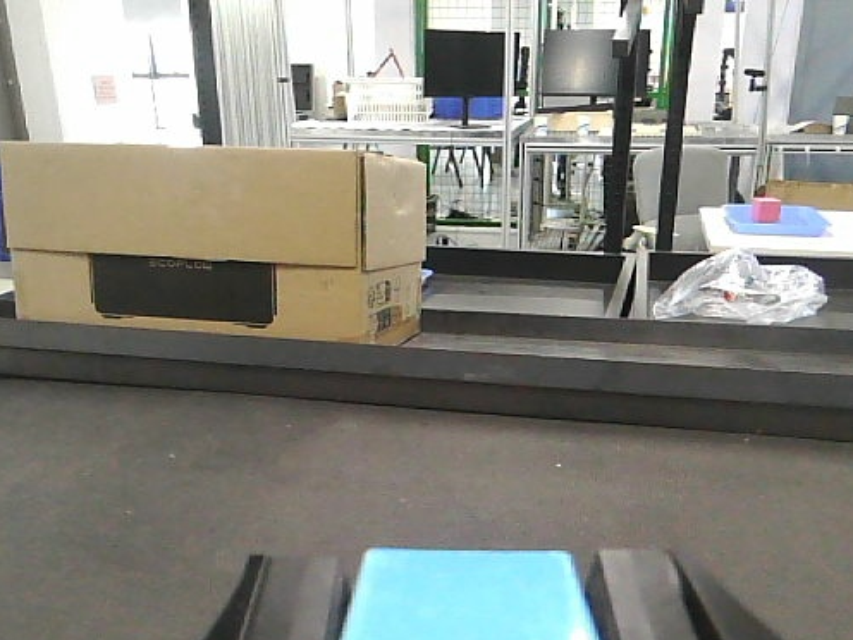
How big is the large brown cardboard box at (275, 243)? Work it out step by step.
True size ≈ 50.5 cm
Endpoints: (8, 236), (424, 248)
Size in pixels = √((424 − 8)² + (248 − 236)²) = 416 px
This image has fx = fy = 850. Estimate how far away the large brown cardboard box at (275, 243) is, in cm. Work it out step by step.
Distance = focal length × true size ÷ size in pixels = 850 × 50.5 ÷ 416 = 103.2 cm
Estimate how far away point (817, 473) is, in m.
0.826
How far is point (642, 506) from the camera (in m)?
0.773
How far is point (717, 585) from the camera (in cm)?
10.4
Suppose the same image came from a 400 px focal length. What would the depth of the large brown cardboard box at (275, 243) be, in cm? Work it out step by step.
Distance = focal length × true size ÷ size in pixels = 400 × 50.5 ÷ 416 = 48.6 cm
